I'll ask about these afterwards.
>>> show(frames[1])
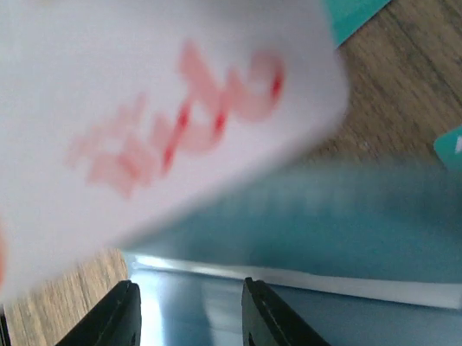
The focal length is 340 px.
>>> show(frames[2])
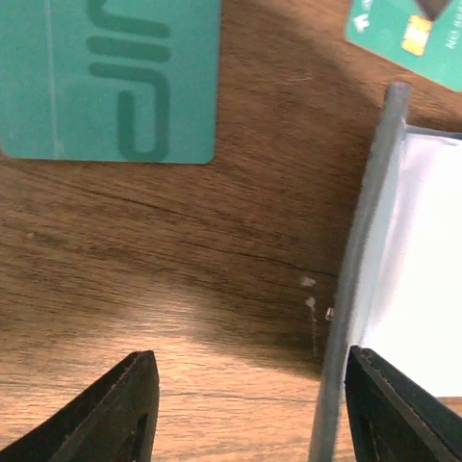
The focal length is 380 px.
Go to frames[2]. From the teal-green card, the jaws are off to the right as seen in the photo.
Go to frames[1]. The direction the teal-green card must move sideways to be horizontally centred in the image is left.
